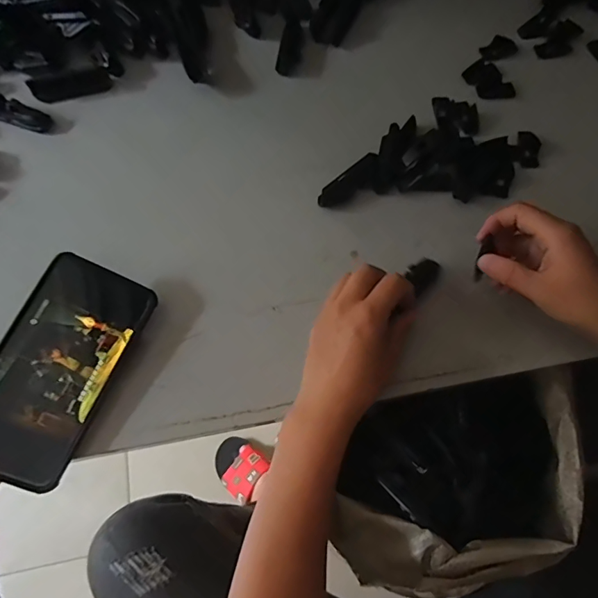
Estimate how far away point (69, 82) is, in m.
0.424
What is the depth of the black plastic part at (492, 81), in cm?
46.7
